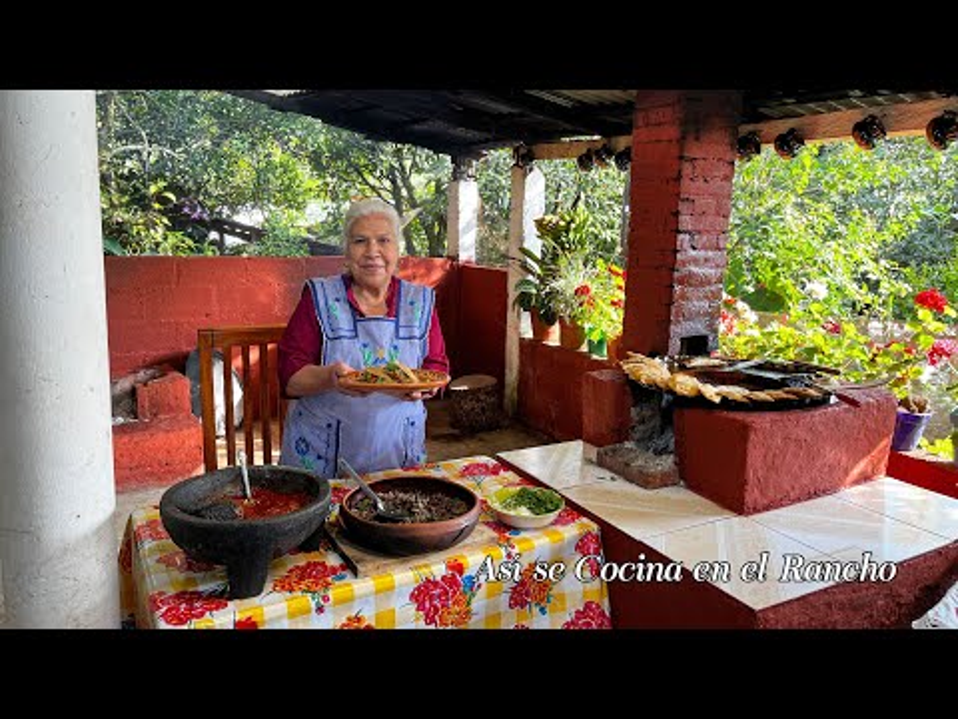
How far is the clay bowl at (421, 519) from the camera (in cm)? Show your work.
Edges: (339, 514), (480, 514)
Physical size ≈ 34.5 cm
Size in the image = 480 - 339 = 141 px
Focal length ≈ 710 px
Distance from the camera = focal length * physical size / size in the image = 710 * 34.5 / 141 = 173.7 cm
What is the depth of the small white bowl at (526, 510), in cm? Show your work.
Edges: (487, 505), (565, 505)
Physical size ≈ 21.4 cm
Size in the image = 565 - 487 = 78 px
Distance from the camera = focal length * physical size / size in the image = 710 * 21.4 / 78 = 194.8 cm
